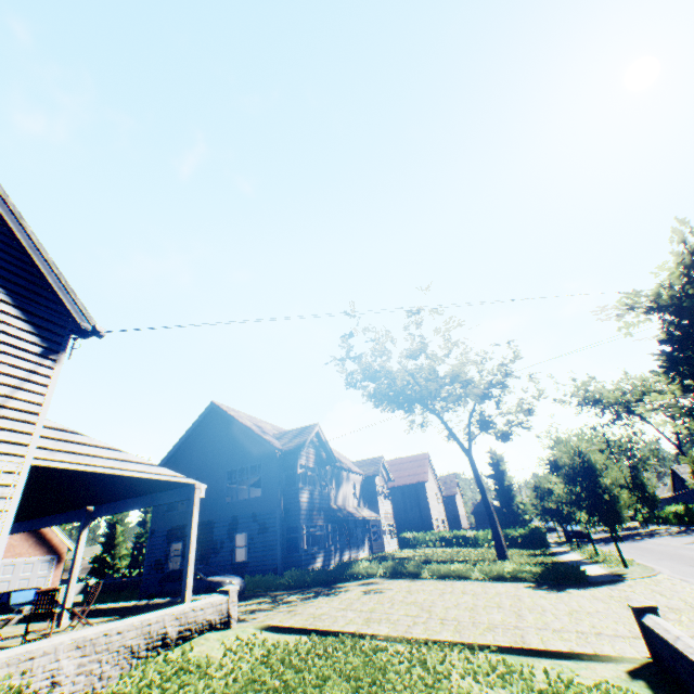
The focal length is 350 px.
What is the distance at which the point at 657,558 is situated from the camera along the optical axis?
768 inches

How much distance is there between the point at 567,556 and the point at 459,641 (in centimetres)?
2197

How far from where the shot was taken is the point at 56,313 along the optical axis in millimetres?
8656

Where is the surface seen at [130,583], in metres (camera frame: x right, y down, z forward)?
(-13.90, 15.22, 22.30)

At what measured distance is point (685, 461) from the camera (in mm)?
29344

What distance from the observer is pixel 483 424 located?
28531 mm

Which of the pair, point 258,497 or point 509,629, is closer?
point 509,629

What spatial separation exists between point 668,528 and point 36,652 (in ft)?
176

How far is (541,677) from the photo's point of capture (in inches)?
265

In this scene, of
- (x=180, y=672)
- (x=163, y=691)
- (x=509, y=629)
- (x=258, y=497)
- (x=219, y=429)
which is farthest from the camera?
(x=219, y=429)

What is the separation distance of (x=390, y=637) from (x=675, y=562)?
60.0ft

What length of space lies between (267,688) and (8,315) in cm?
941

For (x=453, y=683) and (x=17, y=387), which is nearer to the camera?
(x=453, y=683)

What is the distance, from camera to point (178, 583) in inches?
637

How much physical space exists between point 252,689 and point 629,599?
500 inches

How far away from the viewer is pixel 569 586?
14.7 metres

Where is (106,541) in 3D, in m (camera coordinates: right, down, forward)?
(-35.13, 28.47, 50.75)

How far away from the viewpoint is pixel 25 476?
23.5ft

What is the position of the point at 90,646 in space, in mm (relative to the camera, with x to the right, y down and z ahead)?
(-5318, 6217, 7195)

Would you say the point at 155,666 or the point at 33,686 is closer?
the point at 33,686

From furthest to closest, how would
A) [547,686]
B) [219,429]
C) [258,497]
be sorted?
[219,429]
[258,497]
[547,686]

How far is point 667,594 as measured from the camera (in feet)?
37.9

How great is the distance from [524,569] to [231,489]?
24.2 m
